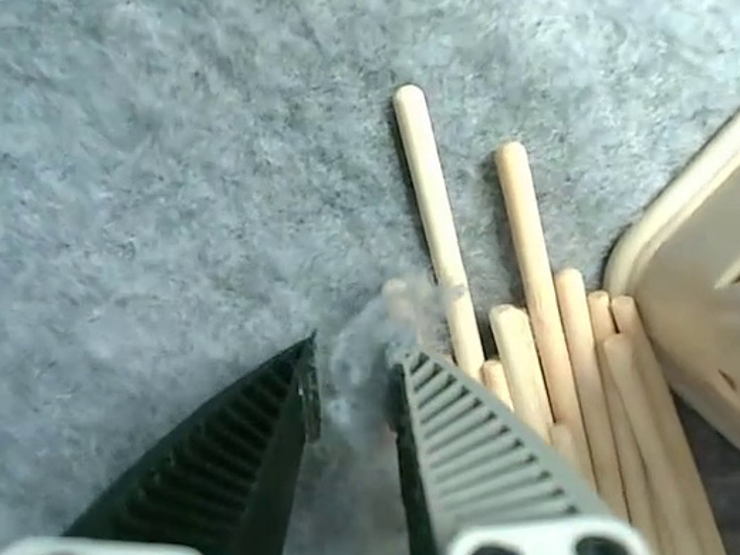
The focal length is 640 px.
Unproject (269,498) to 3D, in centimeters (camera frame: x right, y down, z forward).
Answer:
(-1.5, 3.3, 9.5)

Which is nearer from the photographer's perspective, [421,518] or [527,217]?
[421,518]

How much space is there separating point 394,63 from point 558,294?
0.186 feet

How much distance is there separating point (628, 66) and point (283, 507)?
104 millimetres

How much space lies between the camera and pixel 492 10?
0.119 m

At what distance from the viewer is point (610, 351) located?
13.3 cm

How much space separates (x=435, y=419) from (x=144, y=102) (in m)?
0.075

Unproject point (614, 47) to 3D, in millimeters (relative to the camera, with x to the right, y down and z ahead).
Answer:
(47, -44, 125)

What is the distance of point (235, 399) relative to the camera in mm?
107

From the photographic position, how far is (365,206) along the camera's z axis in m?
0.126

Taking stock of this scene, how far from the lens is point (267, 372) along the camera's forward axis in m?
0.114

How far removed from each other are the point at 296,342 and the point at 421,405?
0.035 m

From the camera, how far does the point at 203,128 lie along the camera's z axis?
0.117 meters

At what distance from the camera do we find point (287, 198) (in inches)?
4.84

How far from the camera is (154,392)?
0.426ft

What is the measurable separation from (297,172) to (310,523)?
3.08 inches

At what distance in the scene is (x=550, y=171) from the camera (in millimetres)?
130

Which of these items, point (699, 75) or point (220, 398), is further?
point (699, 75)

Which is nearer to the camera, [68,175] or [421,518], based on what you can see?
[421,518]

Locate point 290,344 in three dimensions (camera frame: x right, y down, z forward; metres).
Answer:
(-0.016, 0.014, 0.131)

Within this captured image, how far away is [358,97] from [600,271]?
63 millimetres
